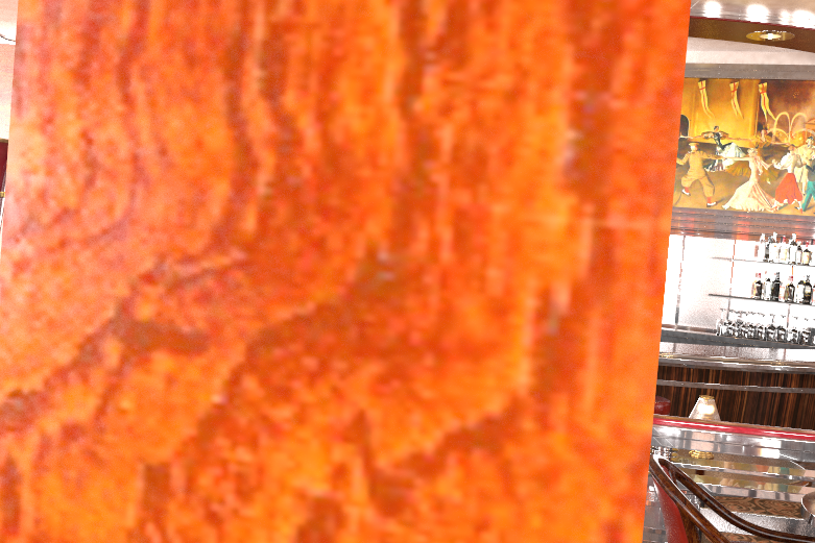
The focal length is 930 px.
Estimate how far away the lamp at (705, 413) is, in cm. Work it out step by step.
Edges: (704, 394), (704, 459)
Actual span ≈ 27.1 cm
Apparent span = 459 − 394 = 65 px
Distance = focal length × actual span ÷ apparent span = 930 × 27.1 ÷ 65 = 387.7 cm
